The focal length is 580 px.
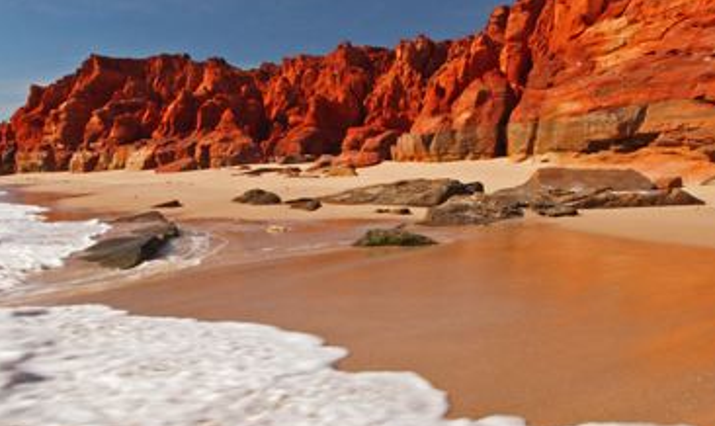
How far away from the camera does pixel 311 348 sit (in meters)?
4.65

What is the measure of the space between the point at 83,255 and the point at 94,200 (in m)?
19.0

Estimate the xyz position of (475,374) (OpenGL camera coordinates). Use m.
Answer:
(0.81, -1.08, -3.85)

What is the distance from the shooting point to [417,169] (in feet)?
122

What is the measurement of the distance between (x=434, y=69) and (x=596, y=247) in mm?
62905

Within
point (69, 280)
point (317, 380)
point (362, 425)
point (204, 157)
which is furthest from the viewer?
point (204, 157)

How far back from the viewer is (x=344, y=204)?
20214mm

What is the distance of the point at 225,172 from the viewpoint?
5164 cm

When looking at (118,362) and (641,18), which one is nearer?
(118,362)

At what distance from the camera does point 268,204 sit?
2108cm

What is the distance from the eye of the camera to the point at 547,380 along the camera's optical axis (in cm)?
362

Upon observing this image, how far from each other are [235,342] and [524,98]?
30.5 meters

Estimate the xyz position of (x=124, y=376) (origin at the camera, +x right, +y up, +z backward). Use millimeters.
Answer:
(-1581, -1120, -4157)

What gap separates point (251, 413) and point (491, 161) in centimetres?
3290

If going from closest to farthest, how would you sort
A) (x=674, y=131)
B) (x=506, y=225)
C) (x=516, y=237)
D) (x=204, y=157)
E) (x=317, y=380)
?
(x=317, y=380) < (x=516, y=237) < (x=506, y=225) < (x=674, y=131) < (x=204, y=157)

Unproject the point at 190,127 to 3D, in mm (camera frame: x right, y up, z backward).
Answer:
(-21413, 11153, -77996)

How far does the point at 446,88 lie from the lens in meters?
47.4

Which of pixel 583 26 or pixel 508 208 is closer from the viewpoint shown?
pixel 508 208

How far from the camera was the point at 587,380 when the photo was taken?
11.7ft

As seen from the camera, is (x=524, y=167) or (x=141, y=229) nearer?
(x=141, y=229)

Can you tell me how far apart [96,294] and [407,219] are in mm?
8758

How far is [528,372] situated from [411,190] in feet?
52.0

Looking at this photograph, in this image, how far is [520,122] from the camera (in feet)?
101
